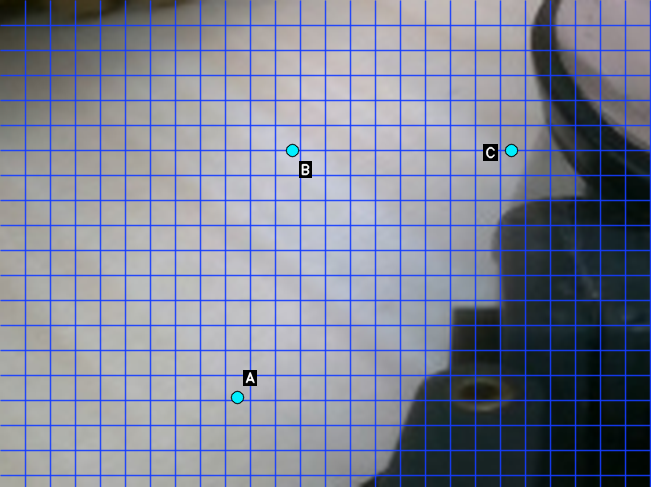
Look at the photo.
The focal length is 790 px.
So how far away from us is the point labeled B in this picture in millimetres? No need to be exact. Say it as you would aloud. One hundred seventy millimetres
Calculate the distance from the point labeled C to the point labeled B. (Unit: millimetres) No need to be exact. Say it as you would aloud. Forty-six millimetres
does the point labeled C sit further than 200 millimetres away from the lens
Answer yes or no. No
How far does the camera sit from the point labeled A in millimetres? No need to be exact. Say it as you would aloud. One hundred forty-three millimetres
